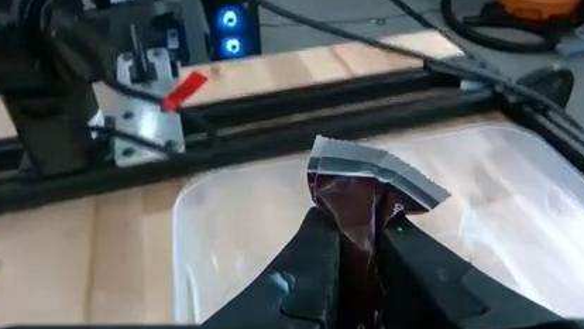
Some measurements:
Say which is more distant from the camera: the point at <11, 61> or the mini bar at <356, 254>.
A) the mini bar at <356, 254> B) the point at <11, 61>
B)

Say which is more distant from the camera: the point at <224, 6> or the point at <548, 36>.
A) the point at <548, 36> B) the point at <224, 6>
A)

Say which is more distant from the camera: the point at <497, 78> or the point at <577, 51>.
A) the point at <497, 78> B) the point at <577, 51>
B)

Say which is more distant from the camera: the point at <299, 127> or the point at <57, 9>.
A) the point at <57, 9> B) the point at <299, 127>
B)

